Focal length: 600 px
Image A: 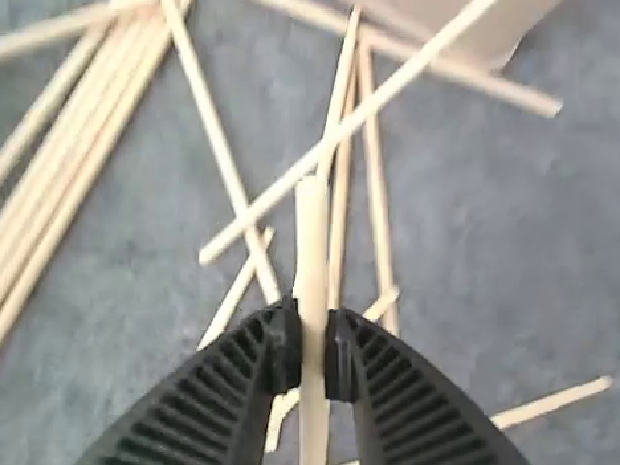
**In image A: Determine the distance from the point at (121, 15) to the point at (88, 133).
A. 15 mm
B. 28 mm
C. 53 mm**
C

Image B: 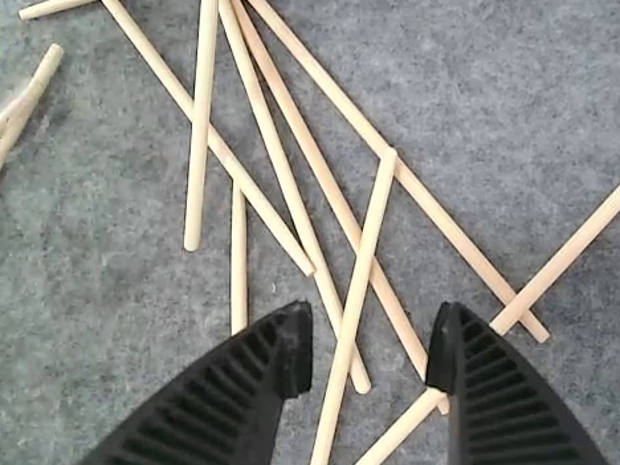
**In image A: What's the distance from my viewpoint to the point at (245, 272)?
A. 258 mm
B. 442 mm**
A

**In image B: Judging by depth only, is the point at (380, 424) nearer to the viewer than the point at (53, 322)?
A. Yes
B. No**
A

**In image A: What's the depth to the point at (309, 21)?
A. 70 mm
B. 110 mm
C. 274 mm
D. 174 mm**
C

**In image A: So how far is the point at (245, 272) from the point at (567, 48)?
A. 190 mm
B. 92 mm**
A

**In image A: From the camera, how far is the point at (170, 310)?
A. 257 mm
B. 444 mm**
A

